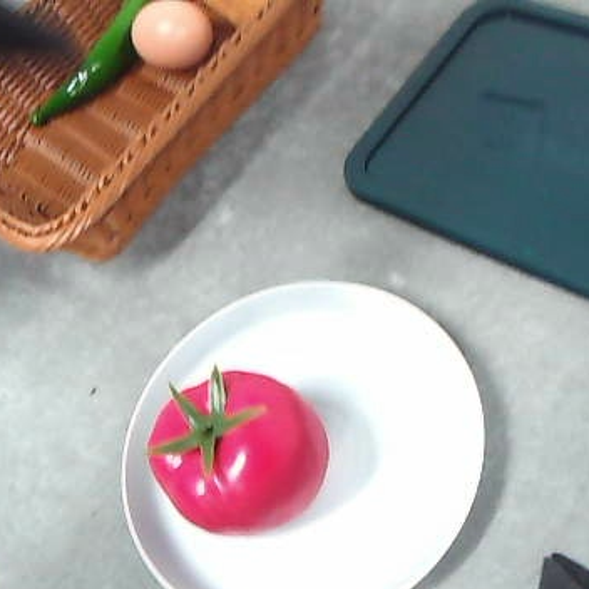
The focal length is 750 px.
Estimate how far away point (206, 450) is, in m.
0.329
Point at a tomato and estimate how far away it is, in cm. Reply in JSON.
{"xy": [236, 442], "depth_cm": 32.8}
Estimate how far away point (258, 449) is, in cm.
32.7
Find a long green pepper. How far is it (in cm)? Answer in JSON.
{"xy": [112, 54], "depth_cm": 52.3}
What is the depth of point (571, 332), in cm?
37.0
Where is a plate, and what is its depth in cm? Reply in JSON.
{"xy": [389, 384], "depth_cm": 38.6}
